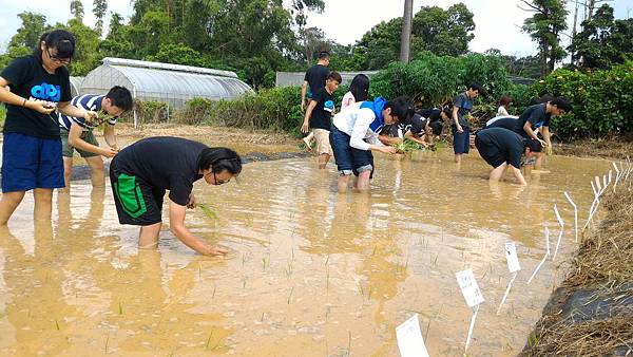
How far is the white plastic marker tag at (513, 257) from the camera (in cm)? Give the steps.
Edge pixels: (508, 242), (515, 272)
Real size ≈ 16.0 cm
Size in the image = √((515 - 508)² + (272 - 242)²) = 31 px
Focal length ≈ 560 px
Distance from the camera = focal length · real size / size in the image = 560 · 16.0 / 31 = 289.0 cm
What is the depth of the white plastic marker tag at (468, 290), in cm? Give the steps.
Edge pixels: (462, 270), (477, 305)
Real size ≈ 16.3 cm
Size in the image = √((477 - 462)² + (305 - 270)²) = 38 px
Distance from the camera = focal length · real size / size in the image = 560 · 16.3 / 38 = 240.2 cm
